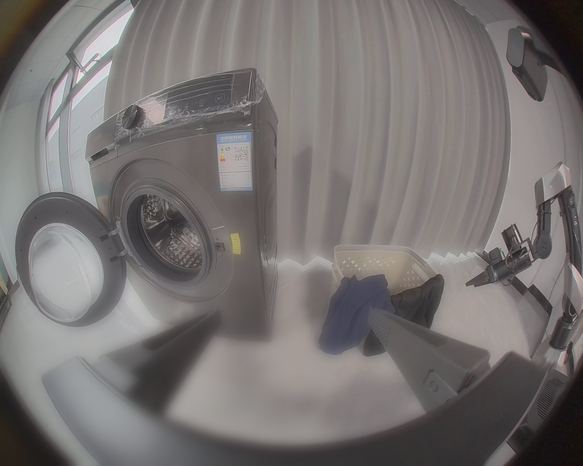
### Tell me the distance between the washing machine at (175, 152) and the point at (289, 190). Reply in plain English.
The 3D distance between the washing machine at (175, 152) and the point at (289, 190) comes to 670 mm.

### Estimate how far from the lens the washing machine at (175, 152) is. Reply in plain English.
The range from the camera to the washing machine at (175, 152) is 255 mm.

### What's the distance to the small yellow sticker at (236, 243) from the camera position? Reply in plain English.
The small yellow sticker at (236, 243) sits 345 mm from the camera.

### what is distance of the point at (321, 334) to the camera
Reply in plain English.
The point at (321, 334) appears at a camera distance of 504 mm.

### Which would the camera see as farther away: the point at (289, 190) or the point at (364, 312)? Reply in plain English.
Between the point at (289, 190) and the point at (364, 312), the more distant from the lens is the point at (289, 190).

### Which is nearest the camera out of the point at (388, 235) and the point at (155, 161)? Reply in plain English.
In the depth comparison of the point at (388, 235) and the point at (155, 161), the closer one is the point at (155, 161).

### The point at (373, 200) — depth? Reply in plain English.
The point at (373, 200) appears at a camera distance of 849 mm.

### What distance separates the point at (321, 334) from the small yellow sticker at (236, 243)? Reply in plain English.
The point at (321, 334) and the small yellow sticker at (236, 243) are 446 mm apart.

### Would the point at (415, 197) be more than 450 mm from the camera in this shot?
yes

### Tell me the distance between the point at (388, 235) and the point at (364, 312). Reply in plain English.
The distance separating the point at (388, 235) and the point at (364, 312) is roughly 778 mm.

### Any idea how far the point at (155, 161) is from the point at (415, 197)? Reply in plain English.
A straight line from the point at (155, 161) to the point at (415, 197) would be 1253 mm long.

